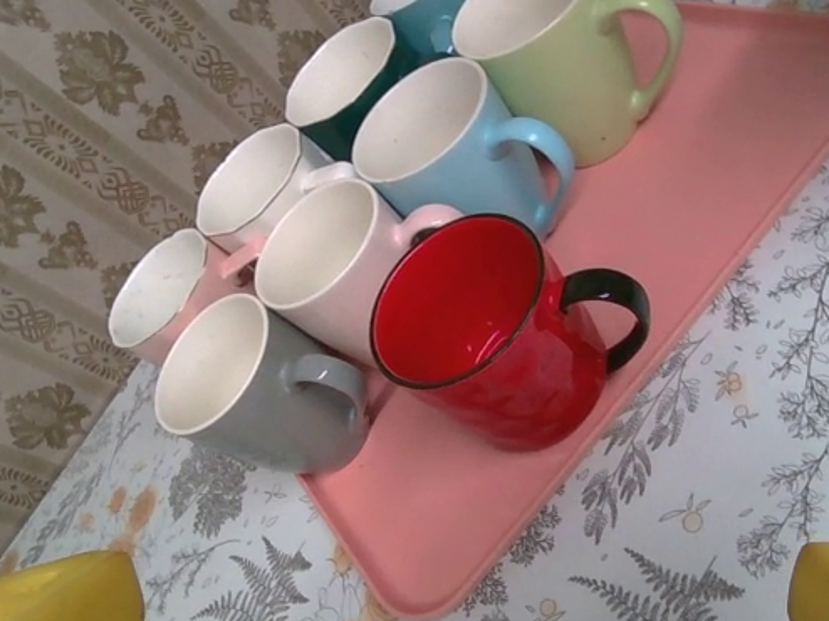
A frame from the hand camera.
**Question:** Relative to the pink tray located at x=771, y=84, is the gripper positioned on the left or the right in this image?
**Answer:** left

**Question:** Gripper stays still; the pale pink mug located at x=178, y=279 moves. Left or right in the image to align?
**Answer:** right

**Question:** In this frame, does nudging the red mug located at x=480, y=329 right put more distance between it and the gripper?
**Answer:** Yes

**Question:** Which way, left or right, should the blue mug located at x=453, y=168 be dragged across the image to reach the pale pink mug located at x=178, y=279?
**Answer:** left

